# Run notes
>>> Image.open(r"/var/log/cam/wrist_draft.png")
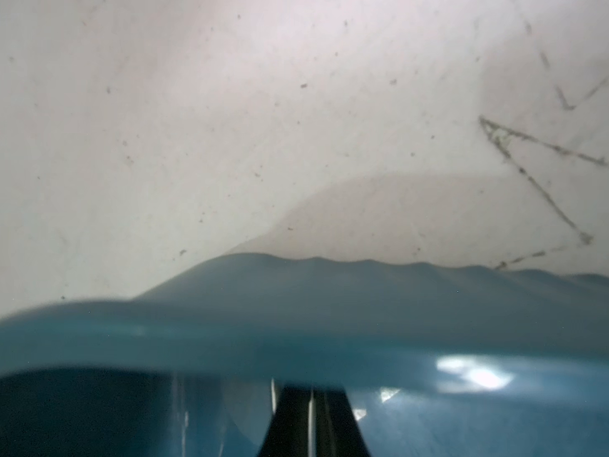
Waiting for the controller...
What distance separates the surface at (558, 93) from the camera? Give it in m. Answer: approx. 0.077 meters
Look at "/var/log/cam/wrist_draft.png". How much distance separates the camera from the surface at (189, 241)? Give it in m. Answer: approx. 0.099 meters
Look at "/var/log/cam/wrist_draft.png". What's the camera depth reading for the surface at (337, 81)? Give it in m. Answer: approx. 0.083 meters
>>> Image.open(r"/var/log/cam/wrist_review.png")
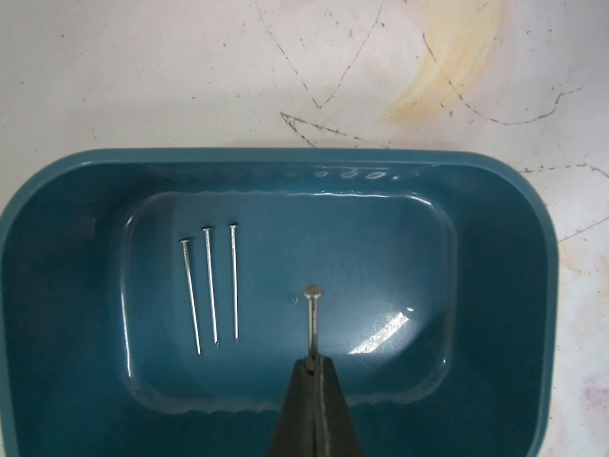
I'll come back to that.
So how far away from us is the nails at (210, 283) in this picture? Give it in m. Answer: approx. 0.183 meters
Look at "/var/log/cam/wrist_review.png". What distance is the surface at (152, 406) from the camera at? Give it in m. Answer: approx. 0.184 meters
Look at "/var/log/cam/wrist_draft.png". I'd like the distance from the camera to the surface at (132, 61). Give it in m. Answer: approx. 0.090 meters
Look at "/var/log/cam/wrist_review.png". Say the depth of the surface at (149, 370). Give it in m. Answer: approx. 0.185 meters
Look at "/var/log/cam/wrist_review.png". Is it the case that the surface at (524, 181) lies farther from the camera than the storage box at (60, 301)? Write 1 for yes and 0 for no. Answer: 0
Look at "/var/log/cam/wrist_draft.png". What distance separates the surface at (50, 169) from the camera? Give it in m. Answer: approx. 0.100 meters
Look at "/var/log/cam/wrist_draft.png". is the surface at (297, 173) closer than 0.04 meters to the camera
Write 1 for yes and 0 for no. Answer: 0
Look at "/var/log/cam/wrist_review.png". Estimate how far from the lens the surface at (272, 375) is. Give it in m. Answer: approx. 0.192 meters
